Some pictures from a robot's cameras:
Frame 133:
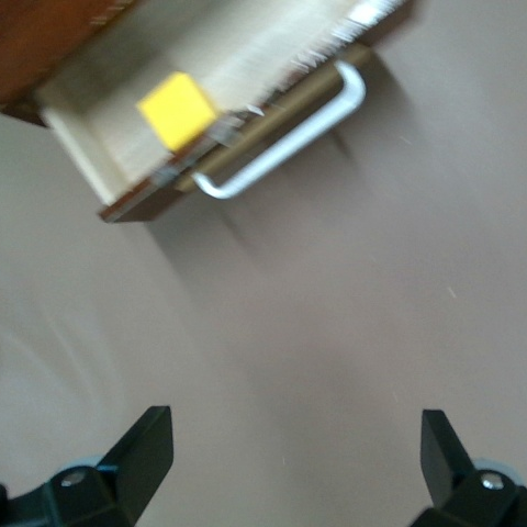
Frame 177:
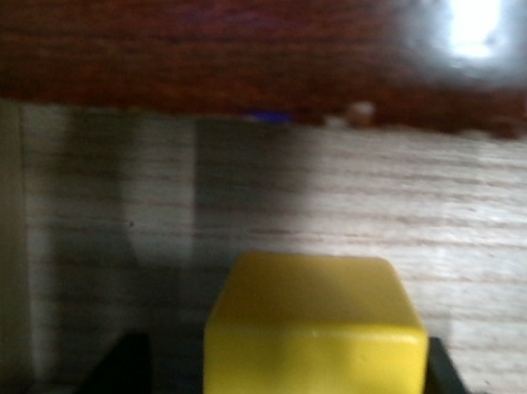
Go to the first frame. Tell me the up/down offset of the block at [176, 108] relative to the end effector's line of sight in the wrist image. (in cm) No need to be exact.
17 up
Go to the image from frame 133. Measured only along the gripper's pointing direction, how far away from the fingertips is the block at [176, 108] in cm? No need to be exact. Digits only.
22
